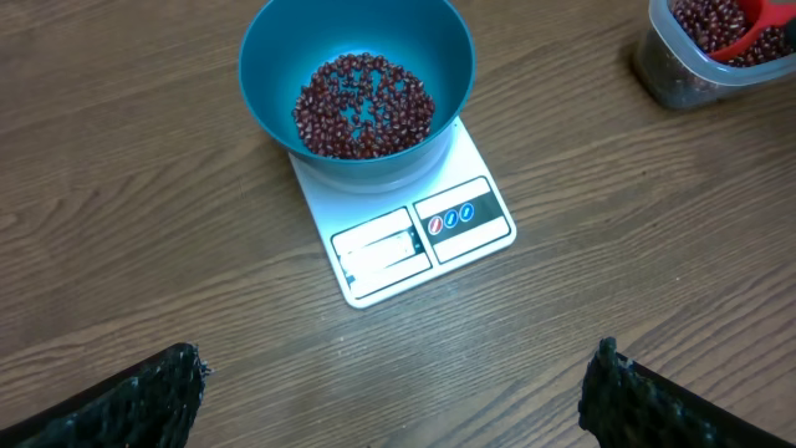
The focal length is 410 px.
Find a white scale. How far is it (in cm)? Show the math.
Location: (407, 228)
Edges: (319, 235), (487, 168)
Size in pixels = √((487 - 319)² + (235 - 168)²) = 181 px
True size ≈ 15.2 cm
Depth = focal length · true size / size in pixels = 410 · 15.2 / 181 = 34.4 cm
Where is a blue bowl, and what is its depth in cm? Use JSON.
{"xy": [305, 31], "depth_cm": 33.0}
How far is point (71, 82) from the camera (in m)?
0.394
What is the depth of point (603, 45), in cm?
42.0
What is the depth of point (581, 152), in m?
0.378
